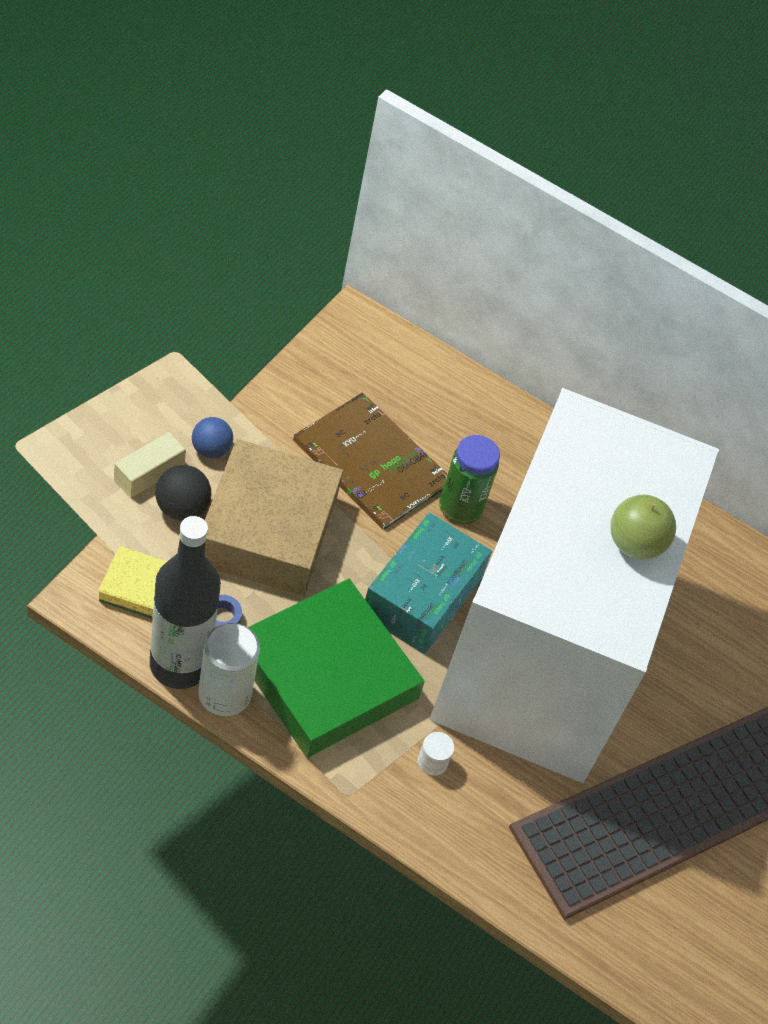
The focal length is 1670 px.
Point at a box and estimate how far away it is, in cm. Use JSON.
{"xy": [427, 582], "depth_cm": 214.2}
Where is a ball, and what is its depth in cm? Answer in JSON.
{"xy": [212, 437], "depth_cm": 224.2}
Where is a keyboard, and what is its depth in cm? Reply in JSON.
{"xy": [650, 816], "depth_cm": 205.7}
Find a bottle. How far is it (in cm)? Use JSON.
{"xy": [184, 609], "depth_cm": 192.3}
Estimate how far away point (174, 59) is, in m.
4.126
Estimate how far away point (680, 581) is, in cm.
228.7
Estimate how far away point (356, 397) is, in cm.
237.0
